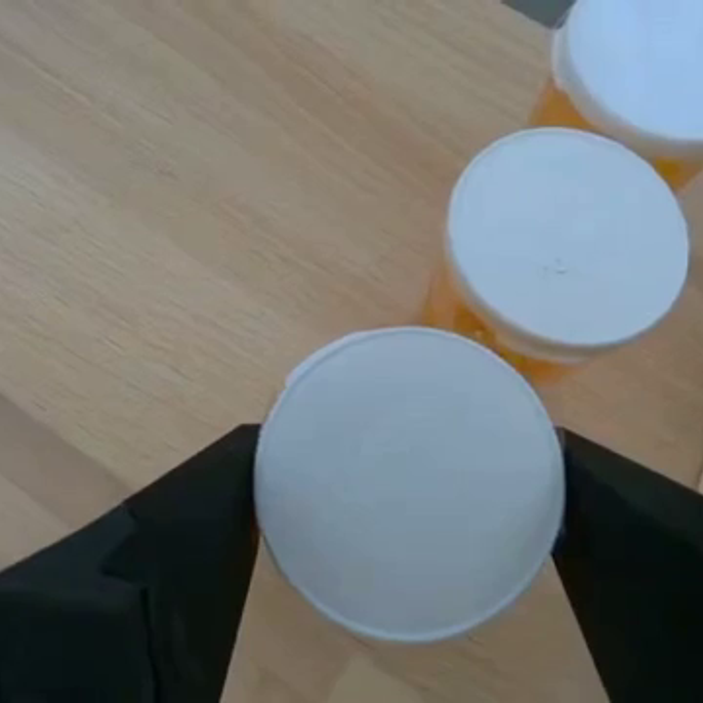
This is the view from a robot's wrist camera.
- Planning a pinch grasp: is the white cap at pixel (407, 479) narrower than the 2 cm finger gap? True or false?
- false
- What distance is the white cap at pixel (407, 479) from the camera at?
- 8.9 cm
